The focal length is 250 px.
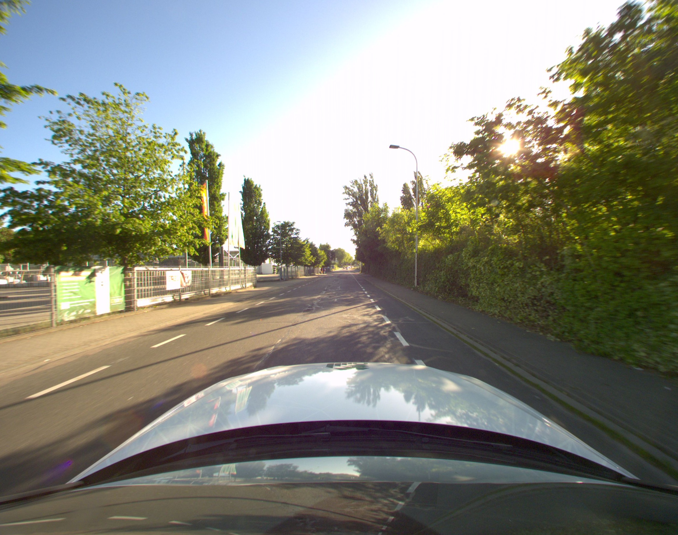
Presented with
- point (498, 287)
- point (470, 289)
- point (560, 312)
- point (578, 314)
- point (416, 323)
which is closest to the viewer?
point (578, 314)

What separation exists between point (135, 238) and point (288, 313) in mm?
6229

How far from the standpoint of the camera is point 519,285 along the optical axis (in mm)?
6501

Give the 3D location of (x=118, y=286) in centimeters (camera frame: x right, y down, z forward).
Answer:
(-761, 69, 858)

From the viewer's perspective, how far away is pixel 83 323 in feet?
23.8

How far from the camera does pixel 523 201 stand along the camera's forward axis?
548cm

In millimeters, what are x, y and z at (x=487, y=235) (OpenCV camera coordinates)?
(4495, -938, 7938)

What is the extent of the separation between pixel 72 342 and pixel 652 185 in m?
10.6

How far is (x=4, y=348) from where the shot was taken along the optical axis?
201 inches

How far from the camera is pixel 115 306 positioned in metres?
8.42

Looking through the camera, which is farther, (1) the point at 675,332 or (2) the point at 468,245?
(2) the point at 468,245

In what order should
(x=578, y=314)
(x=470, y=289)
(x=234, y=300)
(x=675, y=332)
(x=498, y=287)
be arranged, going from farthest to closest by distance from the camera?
1. (x=234, y=300)
2. (x=470, y=289)
3. (x=498, y=287)
4. (x=578, y=314)
5. (x=675, y=332)

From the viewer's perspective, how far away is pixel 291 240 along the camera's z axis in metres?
34.4

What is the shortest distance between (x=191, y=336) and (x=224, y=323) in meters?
1.44

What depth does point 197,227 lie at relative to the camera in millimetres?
11186

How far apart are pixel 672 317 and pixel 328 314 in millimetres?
6905

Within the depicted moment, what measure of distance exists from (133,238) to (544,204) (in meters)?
13.9

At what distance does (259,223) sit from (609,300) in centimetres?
3095

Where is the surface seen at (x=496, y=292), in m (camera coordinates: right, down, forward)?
(4.41, 0.77, 7.36)

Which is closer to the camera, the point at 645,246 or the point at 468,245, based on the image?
the point at 645,246

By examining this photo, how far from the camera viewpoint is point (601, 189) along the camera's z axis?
12.9 ft

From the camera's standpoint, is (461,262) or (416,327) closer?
(416,327)

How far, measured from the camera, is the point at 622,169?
3.57m
